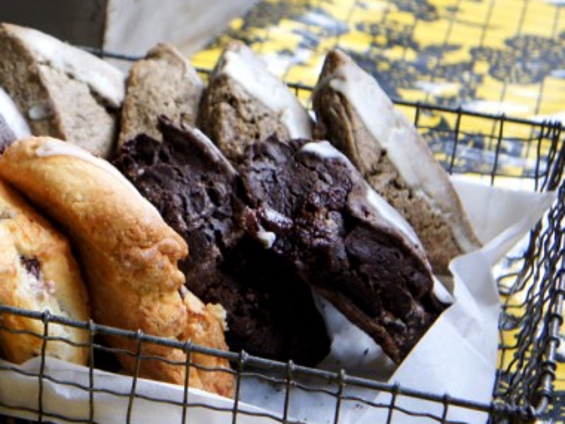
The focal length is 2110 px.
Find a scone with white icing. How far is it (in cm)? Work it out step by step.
Position in the image: (393, 156)
Opposite edges: (324, 61), (464, 252)
Apparent size = sqrt((464 - 324)**2 + (252 - 61)**2) = 237 px
True size ~ 11.5 cm
Distance from the camera = focal length * true size / apparent size = 2110 * 11.5 / 237 = 102.4 cm
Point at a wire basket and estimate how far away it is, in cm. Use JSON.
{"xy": [256, 381], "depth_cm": 96.0}
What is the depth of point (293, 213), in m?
0.95
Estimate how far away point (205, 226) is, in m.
0.95
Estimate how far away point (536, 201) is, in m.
1.07
